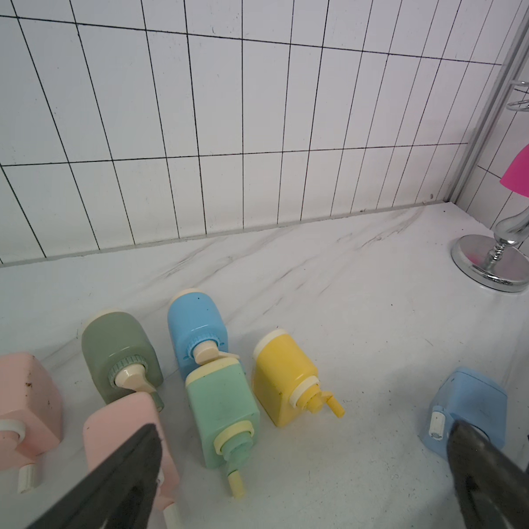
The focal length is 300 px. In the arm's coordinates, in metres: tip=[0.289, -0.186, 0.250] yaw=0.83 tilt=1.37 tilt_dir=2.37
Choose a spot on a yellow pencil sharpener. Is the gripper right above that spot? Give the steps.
Yellow pencil sharpener: at (283, 380)
Going straight down, the gripper lands: below the image
Gap right in the image ~ 0.014 m
Gap up in the image ~ 0.117 m
Image right, in the arm's axes = (cos(yaw), sin(yaw)) = (cos(0.83), sin(0.83)) = (0.675, 0.738)
Image up, in the arm's axes = (-sin(yaw), cos(yaw)) = (-0.738, 0.675)
Move = gap right * image right + gap up * image up = 0.014 * (0.675, 0.738) + 0.117 * (-0.738, 0.675) = (-0.077, 0.089) m
New position = tip + move = (0.289, -0.186) + (-0.077, 0.089) = (0.212, -0.097) m
Distance to move = sqrt((-0.077)**2 + 0.089**2) = 0.118 m
Lined up (within 0.02 m)? 0.118 >= 0.02, so no
